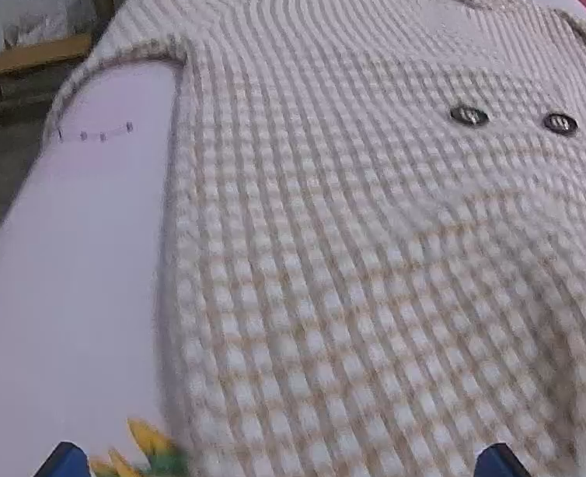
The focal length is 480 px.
Let me know the depth of the point at column 370, row 157. 276 millimetres
distance from the point at column 474, row 54 to the glossy lilac desk located at column 74, row 294? 373 millimetres
From where this photo was taken, how far away is the glossy lilac desk located at column 74, row 294? 208 millimetres
distance camera the point at column 181, row 94 306 millimetres
